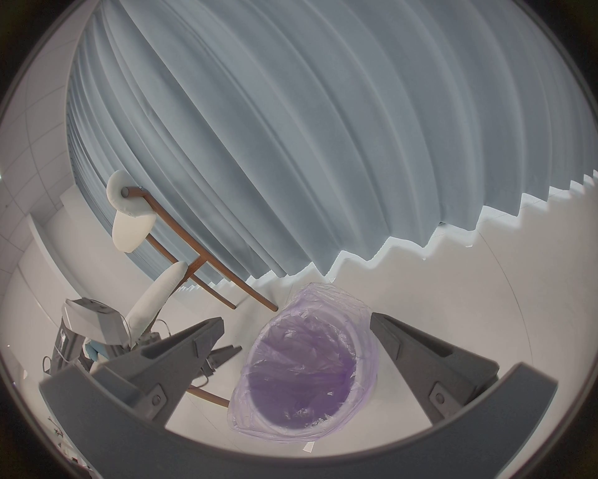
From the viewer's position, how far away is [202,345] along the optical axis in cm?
6.2

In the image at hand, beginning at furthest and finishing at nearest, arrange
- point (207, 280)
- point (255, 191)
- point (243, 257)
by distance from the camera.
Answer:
point (207, 280)
point (243, 257)
point (255, 191)

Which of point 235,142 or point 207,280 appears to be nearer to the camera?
point 235,142

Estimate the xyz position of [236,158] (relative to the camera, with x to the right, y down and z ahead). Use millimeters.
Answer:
(-178, -234, 414)

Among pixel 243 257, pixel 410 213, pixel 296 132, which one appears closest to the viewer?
pixel 296 132

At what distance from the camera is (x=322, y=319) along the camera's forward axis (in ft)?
0.83

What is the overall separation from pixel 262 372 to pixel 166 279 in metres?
0.36

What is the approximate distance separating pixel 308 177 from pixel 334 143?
13.2cm

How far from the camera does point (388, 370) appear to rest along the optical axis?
293mm

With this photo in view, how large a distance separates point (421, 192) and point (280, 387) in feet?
1.80

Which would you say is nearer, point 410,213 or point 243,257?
point 410,213

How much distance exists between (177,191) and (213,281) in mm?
797

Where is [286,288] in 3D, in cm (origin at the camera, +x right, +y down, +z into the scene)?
(-5.9, 22.9, 74.7)

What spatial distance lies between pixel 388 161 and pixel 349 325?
0.40 meters

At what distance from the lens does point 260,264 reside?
856 millimetres

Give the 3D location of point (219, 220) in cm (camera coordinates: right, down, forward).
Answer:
(-37.0, -9.4, 69.7)

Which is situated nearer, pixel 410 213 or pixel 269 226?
pixel 410 213

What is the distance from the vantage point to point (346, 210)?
45.9 cm

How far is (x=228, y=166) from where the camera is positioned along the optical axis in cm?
51.1

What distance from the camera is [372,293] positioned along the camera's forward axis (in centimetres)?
48.0

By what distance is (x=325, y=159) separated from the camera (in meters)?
0.38

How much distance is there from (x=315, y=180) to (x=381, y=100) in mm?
277

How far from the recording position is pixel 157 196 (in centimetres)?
66.1
